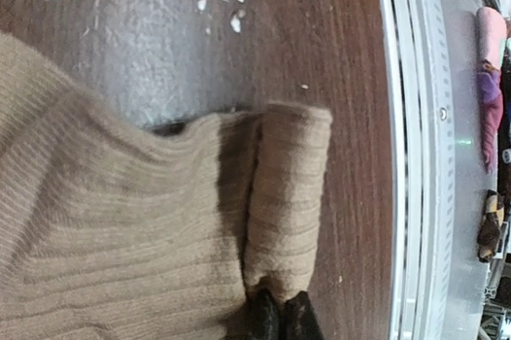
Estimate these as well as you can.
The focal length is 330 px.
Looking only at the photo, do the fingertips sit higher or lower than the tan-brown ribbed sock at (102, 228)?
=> Lower.
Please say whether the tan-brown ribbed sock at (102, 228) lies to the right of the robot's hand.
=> No.
